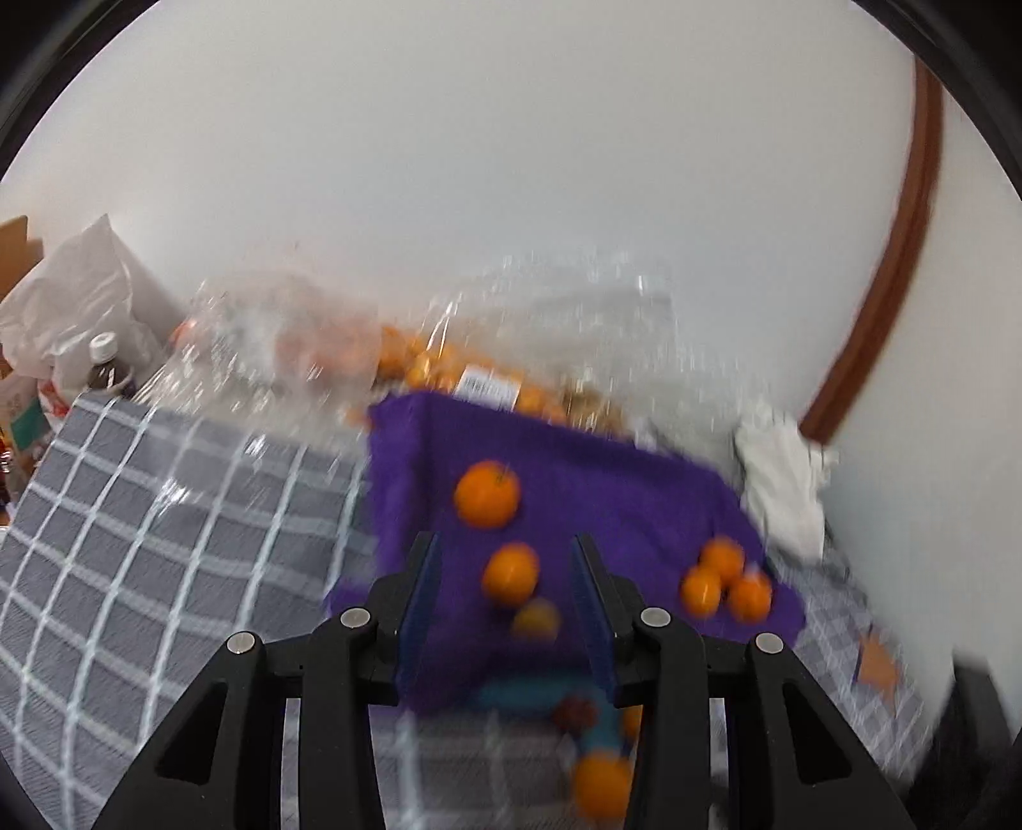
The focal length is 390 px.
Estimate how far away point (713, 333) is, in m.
0.490
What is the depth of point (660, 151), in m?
0.339
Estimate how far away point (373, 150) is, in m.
0.308
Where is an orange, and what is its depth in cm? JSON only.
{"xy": [487, 494], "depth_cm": 24.6}
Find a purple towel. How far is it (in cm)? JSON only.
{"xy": [647, 508], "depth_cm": 34.9}
